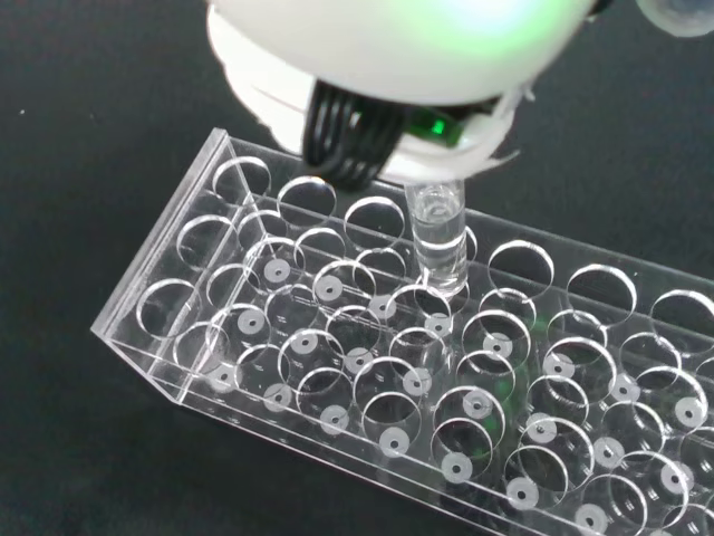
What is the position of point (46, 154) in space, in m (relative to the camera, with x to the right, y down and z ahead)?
(-0.149, -0.054, 0.327)

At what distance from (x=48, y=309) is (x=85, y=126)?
3.82 inches

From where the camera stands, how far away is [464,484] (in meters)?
0.24

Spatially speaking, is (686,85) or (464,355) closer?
(464,355)

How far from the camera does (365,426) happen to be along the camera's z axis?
25.6cm

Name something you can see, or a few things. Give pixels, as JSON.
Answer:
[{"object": "clear test tube", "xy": [437, 239]}]

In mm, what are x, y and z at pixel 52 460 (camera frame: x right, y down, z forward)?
(-116, 72, 260)

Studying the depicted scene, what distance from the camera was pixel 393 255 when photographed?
26.7cm

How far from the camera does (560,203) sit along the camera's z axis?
296mm

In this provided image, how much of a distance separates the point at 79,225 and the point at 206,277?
0.322 feet

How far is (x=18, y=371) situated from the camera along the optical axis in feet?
0.91

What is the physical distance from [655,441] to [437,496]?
80 millimetres

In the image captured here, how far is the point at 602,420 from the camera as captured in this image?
24.9cm

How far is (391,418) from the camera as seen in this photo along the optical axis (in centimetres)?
25.6

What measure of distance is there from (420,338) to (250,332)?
0.07 meters

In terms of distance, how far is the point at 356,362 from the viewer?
266mm

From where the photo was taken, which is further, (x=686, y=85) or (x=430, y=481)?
(x=686, y=85)

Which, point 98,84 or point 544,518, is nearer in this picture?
point 544,518
